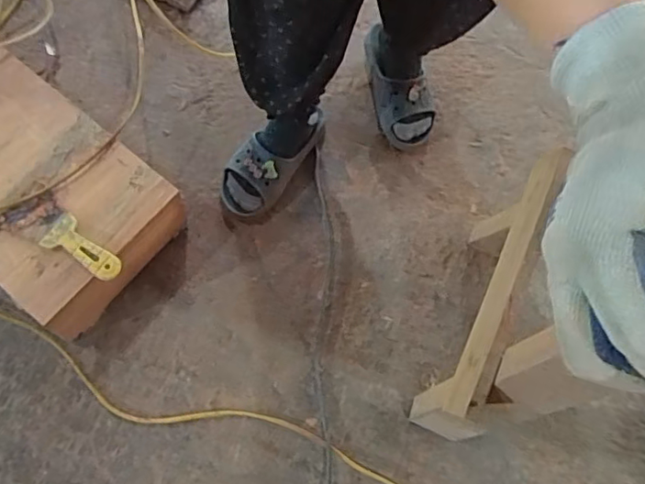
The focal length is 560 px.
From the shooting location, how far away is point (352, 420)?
896mm

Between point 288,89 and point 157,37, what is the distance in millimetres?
372

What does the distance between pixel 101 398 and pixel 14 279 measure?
23.0cm

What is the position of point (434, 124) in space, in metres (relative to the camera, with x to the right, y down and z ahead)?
(0.213, -0.227, 1.096)

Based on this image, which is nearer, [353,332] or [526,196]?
[526,196]

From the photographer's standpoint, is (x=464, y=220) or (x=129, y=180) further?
(x=464, y=220)

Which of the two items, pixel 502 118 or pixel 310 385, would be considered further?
pixel 502 118

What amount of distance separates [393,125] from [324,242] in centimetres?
25.9

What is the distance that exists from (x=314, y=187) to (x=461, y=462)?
0.512 metres

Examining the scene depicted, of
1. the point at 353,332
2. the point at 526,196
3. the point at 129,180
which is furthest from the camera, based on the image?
the point at 353,332

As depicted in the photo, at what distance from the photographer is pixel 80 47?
1.069 metres

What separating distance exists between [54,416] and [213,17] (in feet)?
2.657

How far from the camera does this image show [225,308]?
0.928 metres

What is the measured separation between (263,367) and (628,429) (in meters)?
0.598

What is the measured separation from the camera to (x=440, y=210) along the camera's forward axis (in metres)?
1.042

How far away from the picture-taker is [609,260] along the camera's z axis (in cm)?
21.7

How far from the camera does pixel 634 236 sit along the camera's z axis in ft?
0.713

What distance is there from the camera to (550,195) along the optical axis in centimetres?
72.9

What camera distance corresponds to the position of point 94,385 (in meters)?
0.864

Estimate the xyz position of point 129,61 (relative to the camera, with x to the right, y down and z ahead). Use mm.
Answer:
(-382, -357, 1072)

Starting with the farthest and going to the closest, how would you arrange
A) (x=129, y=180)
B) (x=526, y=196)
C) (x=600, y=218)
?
1. (x=129, y=180)
2. (x=526, y=196)
3. (x=600, y=218)

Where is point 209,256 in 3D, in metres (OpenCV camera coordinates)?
(-0.196, 0.024, 0.955)

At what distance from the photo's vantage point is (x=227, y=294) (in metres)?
0.938
